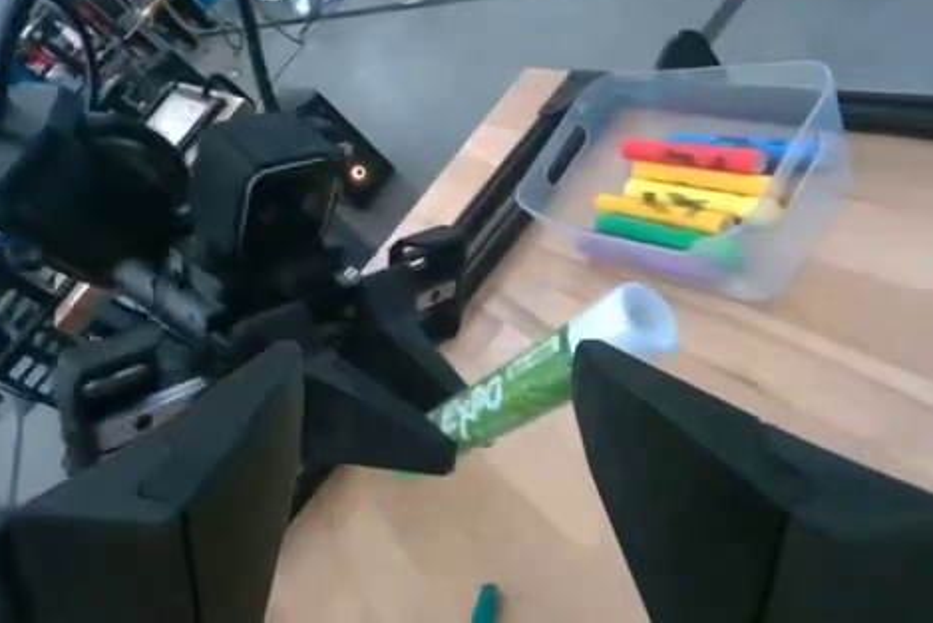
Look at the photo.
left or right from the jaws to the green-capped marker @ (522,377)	right
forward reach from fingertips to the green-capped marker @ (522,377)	51 millimetres
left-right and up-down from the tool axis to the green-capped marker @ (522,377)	right by 23 millimetres; down by 31 millimetres
